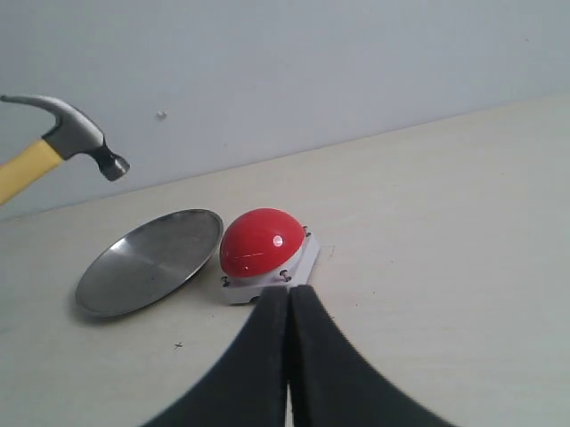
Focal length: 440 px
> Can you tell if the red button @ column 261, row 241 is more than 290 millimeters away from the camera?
yes
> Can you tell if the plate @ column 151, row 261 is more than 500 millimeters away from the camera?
yes
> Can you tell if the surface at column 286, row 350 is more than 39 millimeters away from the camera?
yes
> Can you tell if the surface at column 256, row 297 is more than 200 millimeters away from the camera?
yes
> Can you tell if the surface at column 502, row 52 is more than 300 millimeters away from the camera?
yes
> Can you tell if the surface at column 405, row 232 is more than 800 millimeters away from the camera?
no
